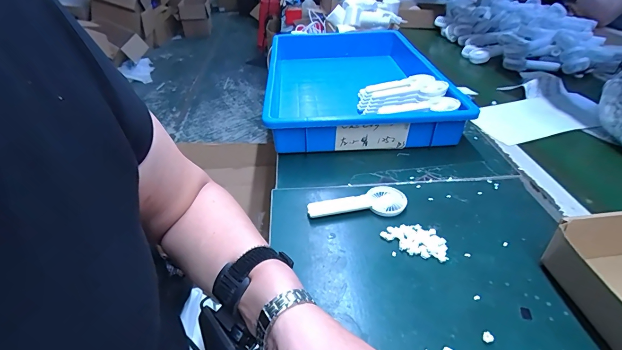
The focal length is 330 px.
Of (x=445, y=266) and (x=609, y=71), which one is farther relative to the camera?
(x=609, y=71)

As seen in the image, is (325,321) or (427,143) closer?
(325,321)

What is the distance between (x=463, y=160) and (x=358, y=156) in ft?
0.60

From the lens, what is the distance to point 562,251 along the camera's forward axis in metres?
0.36

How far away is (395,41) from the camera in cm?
96.0

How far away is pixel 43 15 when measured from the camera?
185 millimetres

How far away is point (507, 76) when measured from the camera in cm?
99.9

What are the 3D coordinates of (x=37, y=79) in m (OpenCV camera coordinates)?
(-0.140, -0.049, 0.169)

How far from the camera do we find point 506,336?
0.33 m

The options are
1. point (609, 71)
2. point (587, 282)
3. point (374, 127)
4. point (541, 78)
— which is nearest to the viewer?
point (587, 282)

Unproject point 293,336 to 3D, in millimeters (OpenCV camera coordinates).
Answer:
(-11, 103, 213)

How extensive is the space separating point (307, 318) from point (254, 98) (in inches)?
103.58

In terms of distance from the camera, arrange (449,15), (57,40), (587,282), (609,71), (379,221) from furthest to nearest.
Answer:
(449,15) > (609,71) > (379,221) > (587,282) > (57,40)

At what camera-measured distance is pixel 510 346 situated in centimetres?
32.5

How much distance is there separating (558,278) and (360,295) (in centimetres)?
22.3

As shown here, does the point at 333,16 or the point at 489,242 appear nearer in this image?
the point at 489,242

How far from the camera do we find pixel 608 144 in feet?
2.11

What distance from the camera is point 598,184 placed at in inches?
23.50

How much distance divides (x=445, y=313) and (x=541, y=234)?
20.6 centimetres

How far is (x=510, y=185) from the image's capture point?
0.54 m

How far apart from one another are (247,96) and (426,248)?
99.84 inches

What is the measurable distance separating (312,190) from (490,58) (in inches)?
32.34

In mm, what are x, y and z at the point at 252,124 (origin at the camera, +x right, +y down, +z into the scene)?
(-432, -373, 2436)
